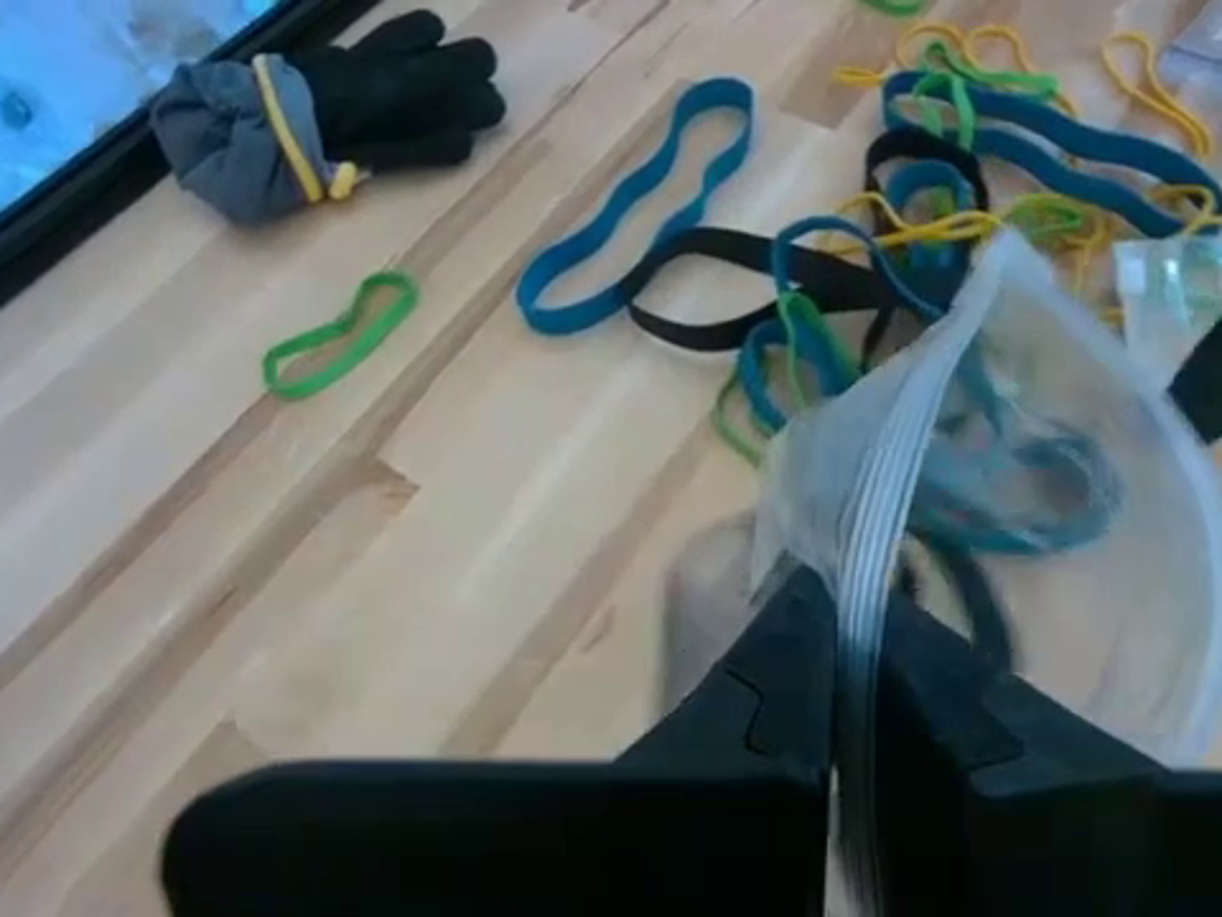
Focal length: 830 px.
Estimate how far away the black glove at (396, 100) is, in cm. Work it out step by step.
Actual size ≈ 8.8 cm
Edges: (318, 128), (496, 66)
Apparent size = sqrt((496 - 318)^2 + (128 - 66)^2) = 188 px
Depth = focal length * actual size / apparent size = 830 * 8.8 / 188 = 38.9 cm
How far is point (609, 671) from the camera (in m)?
0.281
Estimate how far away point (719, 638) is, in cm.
28.4
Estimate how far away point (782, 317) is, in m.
0.316
